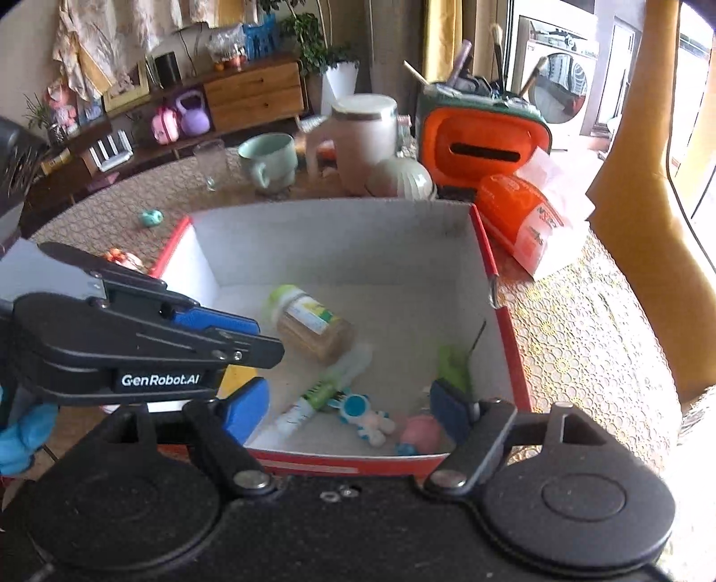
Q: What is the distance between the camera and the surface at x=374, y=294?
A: 34.8 cm.
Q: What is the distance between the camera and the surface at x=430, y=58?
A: 120.2 cm.
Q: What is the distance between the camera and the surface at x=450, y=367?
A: 27.5 cm.
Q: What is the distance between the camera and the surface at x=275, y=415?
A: 27.4 cm.
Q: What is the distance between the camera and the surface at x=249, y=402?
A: 11.2 cm.
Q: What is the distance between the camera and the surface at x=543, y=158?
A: 33.3 cm.
